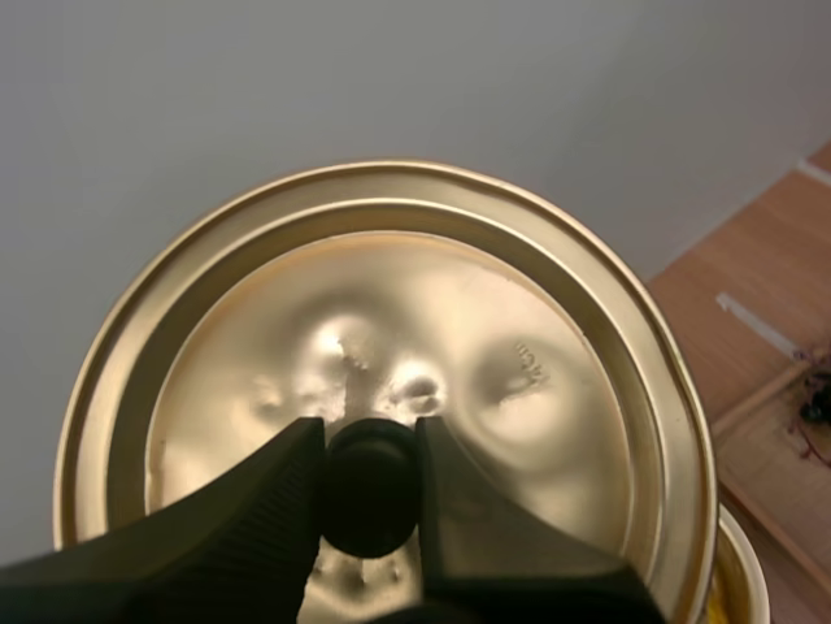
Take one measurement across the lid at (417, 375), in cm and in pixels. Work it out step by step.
Physical span ≈ 15.9 cm
Edges: (99, 336), (700, 410)
Apparent span = √((700 - 99)² + (410 - 336)²) = 606 px
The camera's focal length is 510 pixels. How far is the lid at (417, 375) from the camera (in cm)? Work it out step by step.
Depth = focal length × physical span / apparent span = 510 × 15.9 / 606 = 13.4 cm
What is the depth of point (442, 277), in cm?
14.4
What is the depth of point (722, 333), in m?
0.469
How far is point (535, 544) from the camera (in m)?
0.060
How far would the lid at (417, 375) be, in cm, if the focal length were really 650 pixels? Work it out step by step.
Depth = focal length × physical span / apparent span = 650 × 15.9 / 606 = 17.1 cm
